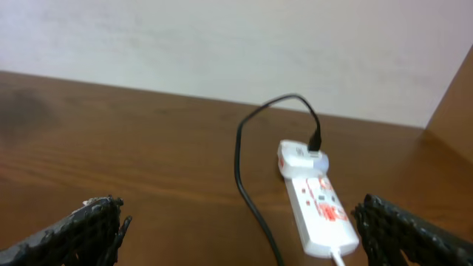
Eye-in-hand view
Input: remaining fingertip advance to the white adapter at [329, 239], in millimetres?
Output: 119mm ahead.
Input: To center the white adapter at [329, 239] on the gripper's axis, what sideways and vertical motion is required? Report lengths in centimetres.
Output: It's 10.4cm right and 14.5cm down in the gripper's frame.
